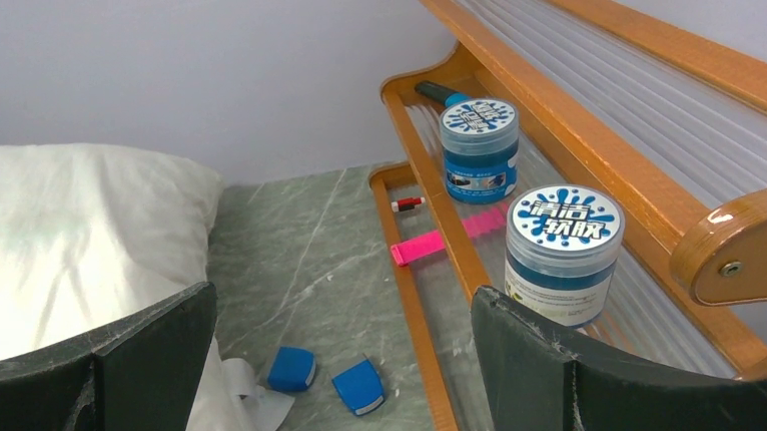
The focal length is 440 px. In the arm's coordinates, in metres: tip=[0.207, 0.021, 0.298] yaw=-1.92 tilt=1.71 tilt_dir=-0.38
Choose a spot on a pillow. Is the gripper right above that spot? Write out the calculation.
Pillow: pixel (71, 225)
Where the gripper would land: below the picture
Error right in the picture ≈ -0.264 m
Error up in the picture ≈ 0.185 m
Picture right, in the arm's axes = (cos(yaw), sin(yaw)) = (cos(-1.92), sin(-1.92)) = (-0.342, -0.940)
Picture up, in the arm's axes = (-sin(yaw), cos(yaw)) = (0.940, -0.342)
Move = error right × picture right + error up × picture up = -0.264 × (-0.342, -0.940) + 0.185 × (0.940, -0.342) = (0.264, 0.185) m
Target = tip + move = (0.207, 0.021) + (0.264, 0.185) = (0.471, 0.206) m
Distance to move = √(0.264² + 0.185²) = 0.322 m
Lined up (within 0.02 m)? 0.322 ≥ 0.02, so no
